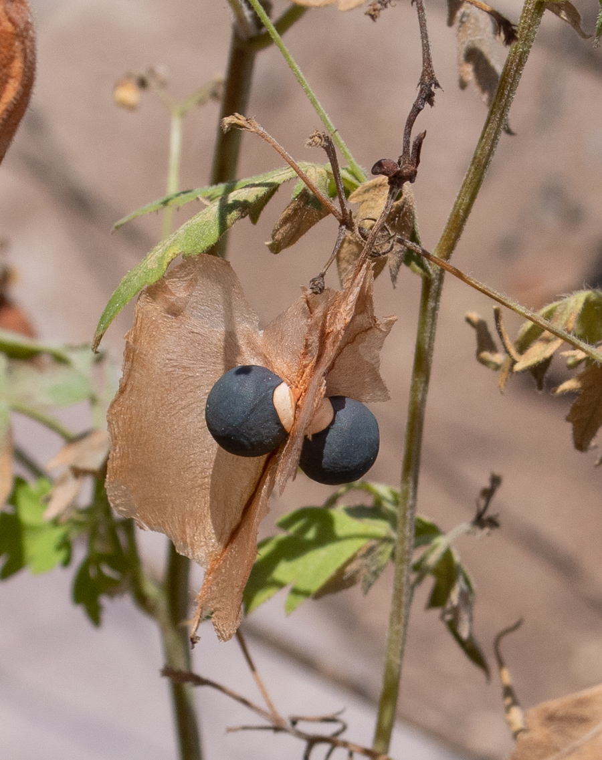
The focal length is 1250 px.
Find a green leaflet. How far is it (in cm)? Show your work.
Pixel: (195, 237)
Edge pixels: (92, 342), (286, 167)
Apparent size = sqrt((286 - 92)^2 + (342 - 167)^2) = 261 px
True size ≈ 1.5 cm
Depth = focal length * true size / apparent size = 1250 * 1.5 / 261 = 7.2 cm
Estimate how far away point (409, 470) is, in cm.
8.0
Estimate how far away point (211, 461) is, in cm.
7.2
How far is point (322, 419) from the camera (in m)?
0.067
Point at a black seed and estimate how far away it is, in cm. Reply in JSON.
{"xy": [245, 412], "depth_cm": 6.6}
